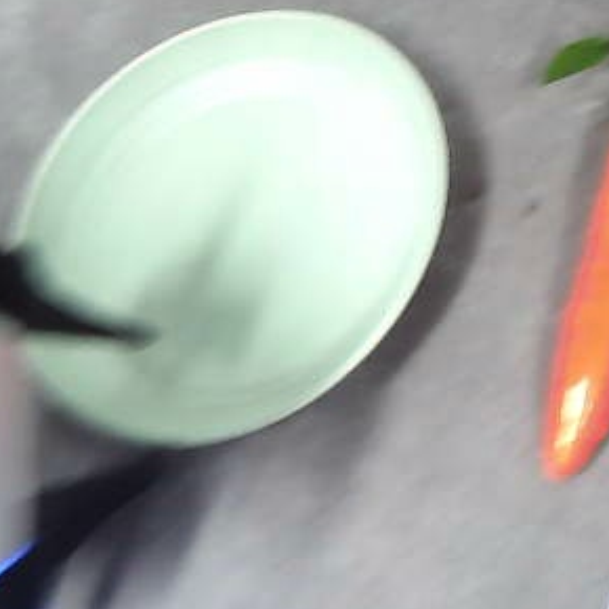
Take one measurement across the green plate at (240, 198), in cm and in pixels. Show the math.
Real size ≈ 20.5 cm
Opposite edges: (55, 399), (399, 55)
Apparent size = sqrt((399 - 55)^2 + (399 - 55)^2) = 486 px
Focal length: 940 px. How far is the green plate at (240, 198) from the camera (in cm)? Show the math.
Distance = focal length * real size / apparent size = 940 * 20.5 / 486 = 39.7 cm
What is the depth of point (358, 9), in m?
0.436
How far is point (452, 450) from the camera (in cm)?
35.5
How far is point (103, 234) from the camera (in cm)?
44.8
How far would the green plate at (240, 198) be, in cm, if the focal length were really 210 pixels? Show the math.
Distance = focal length * real size / apparent size = 210 * 20.5 / 486 = 8.9 cm
